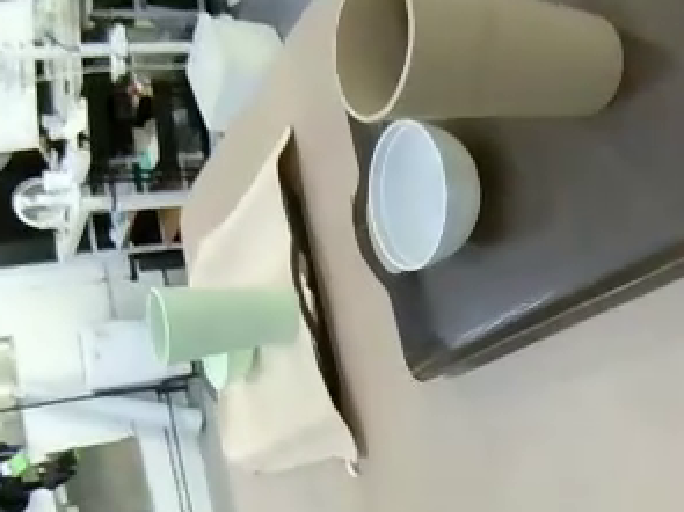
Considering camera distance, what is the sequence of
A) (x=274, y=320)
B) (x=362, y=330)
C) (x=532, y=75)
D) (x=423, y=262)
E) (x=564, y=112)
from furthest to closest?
(x=274, y=320) → (x=362, y=330) → (x=423, y=262) → (x=564, y=112) → (x=532, y=75)

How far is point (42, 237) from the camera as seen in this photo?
4684 millimetres

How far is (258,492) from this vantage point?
3.834 feet

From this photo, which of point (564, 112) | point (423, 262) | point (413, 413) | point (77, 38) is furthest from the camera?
point (77, 38)

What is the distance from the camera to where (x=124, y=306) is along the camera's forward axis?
15.565ft

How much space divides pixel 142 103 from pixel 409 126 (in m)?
2.996

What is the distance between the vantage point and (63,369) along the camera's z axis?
4.489m

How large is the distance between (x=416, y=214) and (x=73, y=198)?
3005mm

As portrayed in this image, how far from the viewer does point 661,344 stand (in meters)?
0.485

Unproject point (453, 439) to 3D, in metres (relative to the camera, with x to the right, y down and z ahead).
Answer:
(0.095, 0.156, 0.704)

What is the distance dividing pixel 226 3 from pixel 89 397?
7.326ft

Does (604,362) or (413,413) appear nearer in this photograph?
(604,362)

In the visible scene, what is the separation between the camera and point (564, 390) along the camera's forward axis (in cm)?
56.8

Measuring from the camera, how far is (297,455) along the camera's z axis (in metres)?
1.004

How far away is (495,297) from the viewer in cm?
63.0

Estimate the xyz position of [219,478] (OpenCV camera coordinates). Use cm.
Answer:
(-68.9, 119.6, 445.6)

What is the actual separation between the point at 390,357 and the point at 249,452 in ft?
1.299

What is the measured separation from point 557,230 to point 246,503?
82.8cm

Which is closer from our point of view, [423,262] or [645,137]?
[645,137]

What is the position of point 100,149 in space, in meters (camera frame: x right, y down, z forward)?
(-0.950, -0.437, 3.223)

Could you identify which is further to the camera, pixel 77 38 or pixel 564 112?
pixel 77 38

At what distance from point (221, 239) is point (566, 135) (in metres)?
0.697

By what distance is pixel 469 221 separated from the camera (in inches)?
23.66
